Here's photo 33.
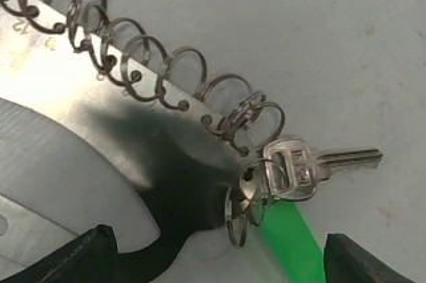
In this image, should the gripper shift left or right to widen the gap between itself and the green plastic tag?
Left

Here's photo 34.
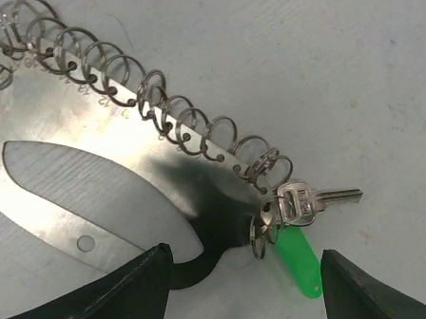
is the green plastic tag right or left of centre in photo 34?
Right

